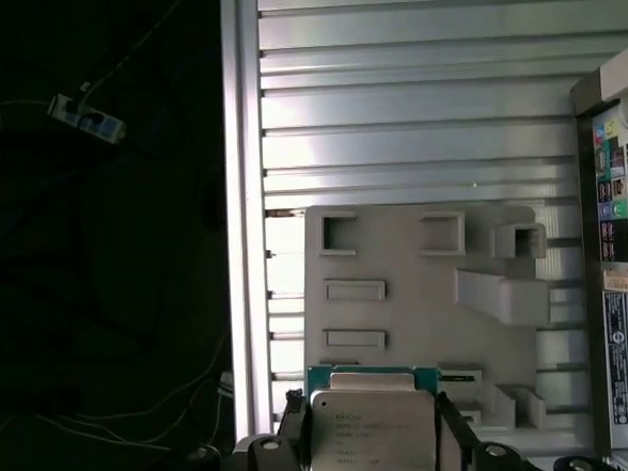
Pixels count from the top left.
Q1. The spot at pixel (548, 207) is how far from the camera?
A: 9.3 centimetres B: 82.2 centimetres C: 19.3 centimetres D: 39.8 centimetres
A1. D

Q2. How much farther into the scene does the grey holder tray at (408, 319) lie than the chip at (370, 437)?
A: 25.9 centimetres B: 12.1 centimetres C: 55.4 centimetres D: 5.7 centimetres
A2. A

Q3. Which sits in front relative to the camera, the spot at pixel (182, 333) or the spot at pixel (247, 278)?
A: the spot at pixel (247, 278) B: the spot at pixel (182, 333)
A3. A

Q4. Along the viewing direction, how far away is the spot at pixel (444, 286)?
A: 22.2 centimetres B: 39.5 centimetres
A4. B

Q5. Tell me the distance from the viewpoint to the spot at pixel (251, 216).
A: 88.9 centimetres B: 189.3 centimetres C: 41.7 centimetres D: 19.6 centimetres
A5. C

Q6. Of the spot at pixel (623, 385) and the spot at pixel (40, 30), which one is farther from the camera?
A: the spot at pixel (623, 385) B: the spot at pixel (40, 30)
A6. B

